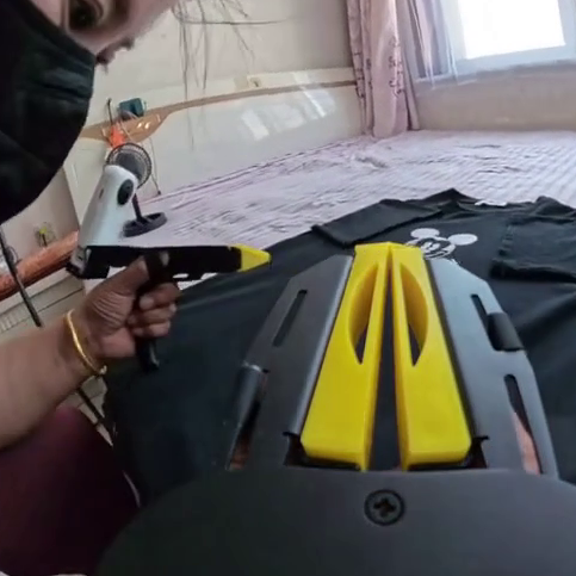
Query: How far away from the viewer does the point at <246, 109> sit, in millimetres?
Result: 1452
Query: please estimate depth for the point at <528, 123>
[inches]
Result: 44.6
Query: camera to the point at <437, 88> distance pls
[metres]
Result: 1.449
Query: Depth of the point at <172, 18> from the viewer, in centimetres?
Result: 120.4
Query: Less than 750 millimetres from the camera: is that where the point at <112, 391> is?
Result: yes
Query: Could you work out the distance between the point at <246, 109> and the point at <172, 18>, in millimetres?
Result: 578
